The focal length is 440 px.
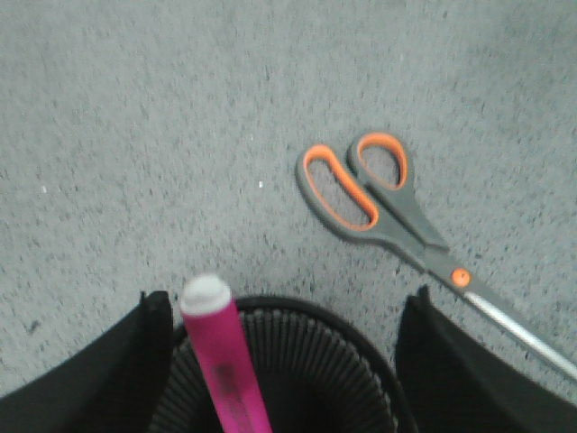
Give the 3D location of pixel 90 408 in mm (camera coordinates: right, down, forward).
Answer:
(-29, 31, 66)

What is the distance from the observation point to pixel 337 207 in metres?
0.278

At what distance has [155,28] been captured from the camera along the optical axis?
14.05 inches

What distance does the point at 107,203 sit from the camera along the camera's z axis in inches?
10.74

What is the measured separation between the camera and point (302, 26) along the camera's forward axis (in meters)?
0.367

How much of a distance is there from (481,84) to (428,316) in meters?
0.292

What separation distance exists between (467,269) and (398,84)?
152 mm

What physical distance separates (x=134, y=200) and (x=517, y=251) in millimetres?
234

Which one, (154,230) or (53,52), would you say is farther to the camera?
(53,52)

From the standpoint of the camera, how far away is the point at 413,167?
0.943ft

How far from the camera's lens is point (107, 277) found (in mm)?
248

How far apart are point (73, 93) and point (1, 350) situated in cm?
17.7

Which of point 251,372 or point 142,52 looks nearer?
point 251,372

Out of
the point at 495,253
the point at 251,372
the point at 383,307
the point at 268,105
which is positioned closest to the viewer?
the point at 251,372

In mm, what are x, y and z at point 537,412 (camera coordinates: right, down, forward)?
(38, 32, 68)

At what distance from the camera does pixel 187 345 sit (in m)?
0.149

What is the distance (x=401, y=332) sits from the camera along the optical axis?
0.111 metres

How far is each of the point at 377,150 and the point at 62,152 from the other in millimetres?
207

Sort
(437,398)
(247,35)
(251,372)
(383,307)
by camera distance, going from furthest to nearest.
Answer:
(247,35), (383,307), (251,372), (437,398)

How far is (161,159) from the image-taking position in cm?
29.2

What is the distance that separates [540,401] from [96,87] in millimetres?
327

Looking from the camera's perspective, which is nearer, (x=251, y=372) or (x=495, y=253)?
(x=251, y=372)

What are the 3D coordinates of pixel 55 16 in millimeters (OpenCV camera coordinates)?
(-186, -145, 358)
